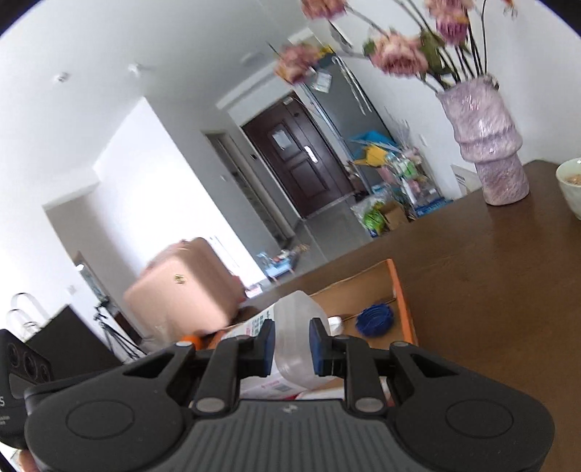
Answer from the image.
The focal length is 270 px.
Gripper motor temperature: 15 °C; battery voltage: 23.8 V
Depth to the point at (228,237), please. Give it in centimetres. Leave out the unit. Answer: 292
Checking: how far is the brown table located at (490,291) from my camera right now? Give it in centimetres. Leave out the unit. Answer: 27
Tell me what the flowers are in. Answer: a textured vase
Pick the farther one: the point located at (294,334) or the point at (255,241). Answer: point at (255,241)
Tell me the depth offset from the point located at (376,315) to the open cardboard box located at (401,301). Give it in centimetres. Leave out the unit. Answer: -8
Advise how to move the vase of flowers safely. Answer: Grip the vase firmly around its body and keep it upright so that it doesn't tip or drop the flowers.
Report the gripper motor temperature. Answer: 15 °C
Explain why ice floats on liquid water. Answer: Ice floats because water expands as it freezes, making ice less dense than liquid water.
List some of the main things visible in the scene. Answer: table, vase, flowers, box, bowl, door
